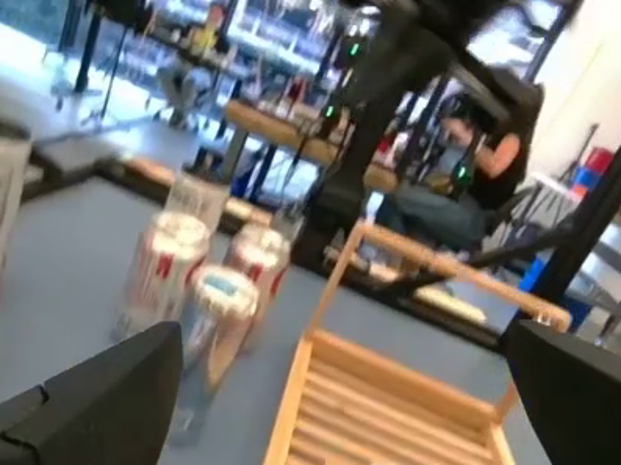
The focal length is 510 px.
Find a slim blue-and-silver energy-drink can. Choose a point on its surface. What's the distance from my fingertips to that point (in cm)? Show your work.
Where the fingertips would meet: at (346, 344), depth ≈ 11.0 cm
Slim blue-and-silver energy-drink can: at (219, 312), depth ≈ 35.0 cm
Ahead = object depth - fingertip depth = 35.0 - 11.0 = 24.0 cm
Right of the fingertips ≈ -6.5 cm
Down from the fingertips ≈ 2.0 cm
Straight-line distance = sqrt(ahead^2 + right^2 + down^2) = sqrt(24.0^2 + (-6.5)^2 + 2.0^2) = 24.9 cm
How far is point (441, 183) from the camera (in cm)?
204.4
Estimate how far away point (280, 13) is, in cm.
358.5
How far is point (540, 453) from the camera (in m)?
0.609
